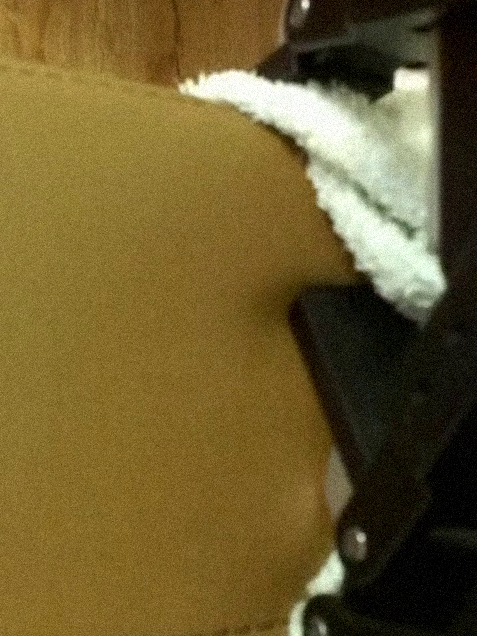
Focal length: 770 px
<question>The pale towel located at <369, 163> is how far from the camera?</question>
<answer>139 mm</answer>
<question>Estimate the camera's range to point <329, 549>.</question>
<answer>135 mm</answer>
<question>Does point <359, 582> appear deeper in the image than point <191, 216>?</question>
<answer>no</answer>
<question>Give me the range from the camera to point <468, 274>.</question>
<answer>82 mm</answer>
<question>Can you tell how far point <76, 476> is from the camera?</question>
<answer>117 mm</answer>
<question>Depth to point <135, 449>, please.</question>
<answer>122 mm</answer>
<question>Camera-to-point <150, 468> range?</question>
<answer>123 mm</answer>
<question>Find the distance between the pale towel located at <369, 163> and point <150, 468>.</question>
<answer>65 mm</answer>
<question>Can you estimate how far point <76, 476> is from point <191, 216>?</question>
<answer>48 mm</answer>
